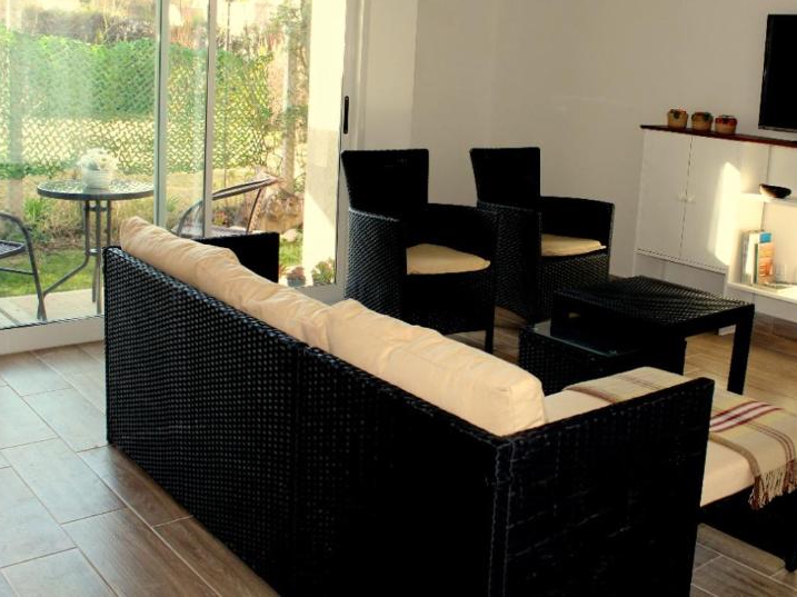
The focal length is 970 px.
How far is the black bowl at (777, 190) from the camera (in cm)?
522.3
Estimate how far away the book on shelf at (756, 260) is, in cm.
535.2
